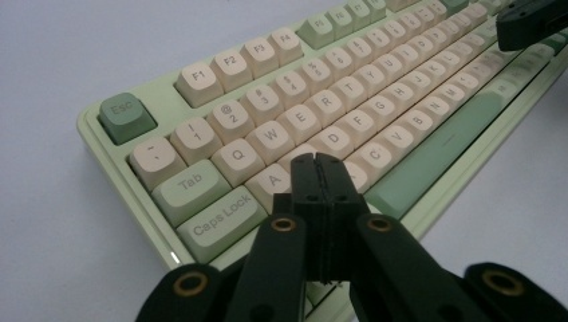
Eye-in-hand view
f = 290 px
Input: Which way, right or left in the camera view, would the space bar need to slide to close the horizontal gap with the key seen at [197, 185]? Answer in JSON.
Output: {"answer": "left"}
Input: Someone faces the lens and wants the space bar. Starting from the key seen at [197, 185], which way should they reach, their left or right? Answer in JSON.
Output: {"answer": "left"}
